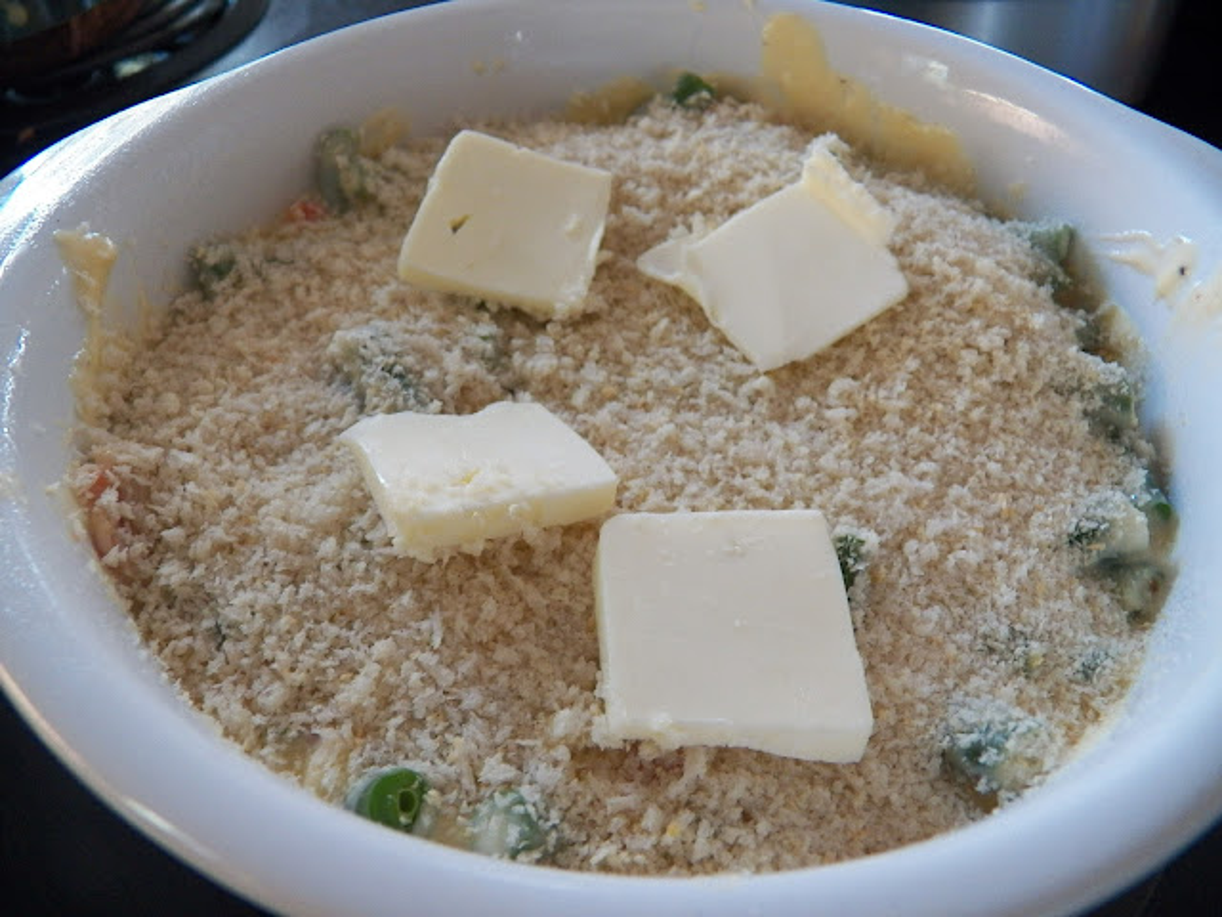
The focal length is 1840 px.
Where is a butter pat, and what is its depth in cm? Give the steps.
Pixel: (728, 635)
Edges: (598, 554), (873, 721)
Apparent size = √((873 − 598)² + (721 − 554)²) = 322 px
Actual size ≈ 4.2 cm
Distance = focal length × actual size / apparent size = 1840 × 4.2 / 322 = 24.0 cm
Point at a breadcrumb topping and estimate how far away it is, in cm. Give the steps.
Pixel: (676, 438)
Edges: (73, 476), (1119, 484)
Apparent size = √((1119 − 73)² + (484 − 476)²) = 1046 px
Actual size ≈ 14.9 cm
Distance = focal length × actual size / apparent size = 1840 × 14.9 / 1046 = 26.2 cm
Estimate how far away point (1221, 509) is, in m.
0.256
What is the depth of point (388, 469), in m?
0.251
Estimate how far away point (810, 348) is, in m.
0.284
